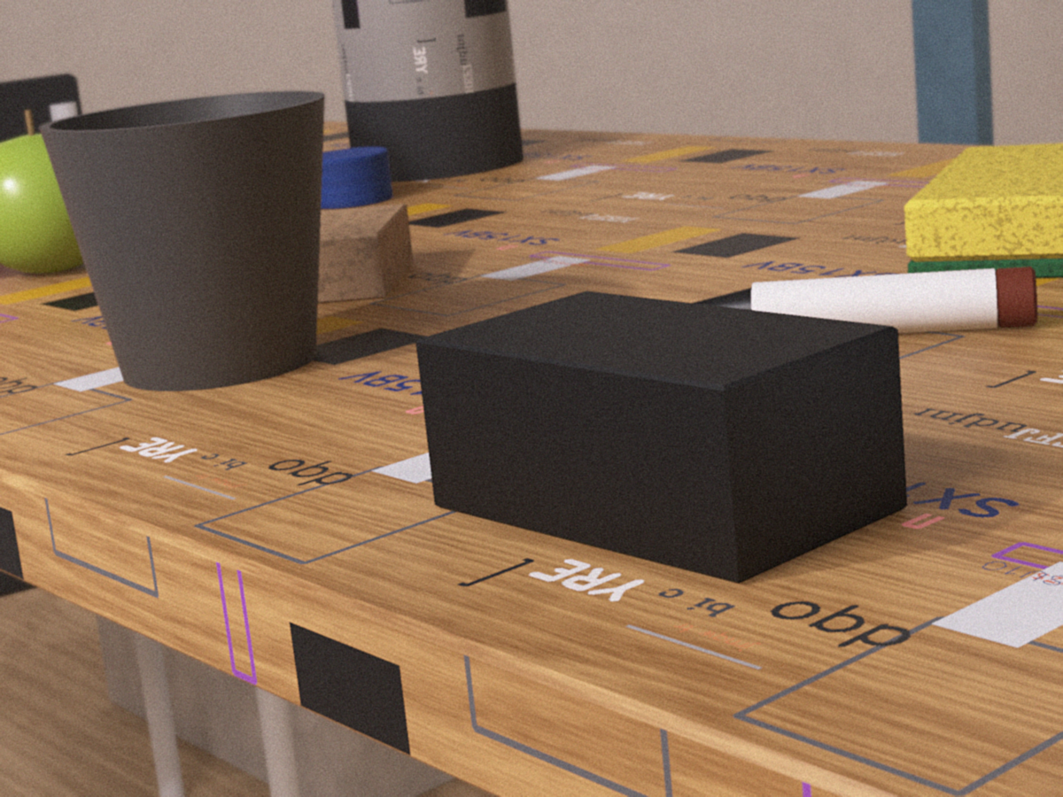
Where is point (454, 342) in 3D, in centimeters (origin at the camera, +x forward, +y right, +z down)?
(40.8, -1.6, -1.2)

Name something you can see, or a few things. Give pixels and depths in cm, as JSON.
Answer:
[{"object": "marker", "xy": [903, 299], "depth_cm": 53.1}, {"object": "box", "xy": [668, 428], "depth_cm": 36.3}]

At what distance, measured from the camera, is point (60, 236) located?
2.498 ft

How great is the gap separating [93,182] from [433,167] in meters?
0.415

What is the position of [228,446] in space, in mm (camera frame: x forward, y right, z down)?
(493, -78, 12)

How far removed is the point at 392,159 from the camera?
3.108ft

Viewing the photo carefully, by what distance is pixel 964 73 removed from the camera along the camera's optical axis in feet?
7.252

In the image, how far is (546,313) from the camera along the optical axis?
0.428 metres

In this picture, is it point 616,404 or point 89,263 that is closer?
point 616,404

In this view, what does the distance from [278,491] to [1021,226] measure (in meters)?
0.261

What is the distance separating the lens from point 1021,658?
314 mm

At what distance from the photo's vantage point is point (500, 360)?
396 millimetres

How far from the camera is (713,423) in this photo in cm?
35.4

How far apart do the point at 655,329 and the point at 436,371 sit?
0.159ft

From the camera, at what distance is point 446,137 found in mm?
941

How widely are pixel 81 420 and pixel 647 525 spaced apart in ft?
0.724

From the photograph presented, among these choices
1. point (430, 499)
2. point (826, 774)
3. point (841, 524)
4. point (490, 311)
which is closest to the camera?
point (826, 774)

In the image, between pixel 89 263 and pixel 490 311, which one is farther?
pixel 490 311
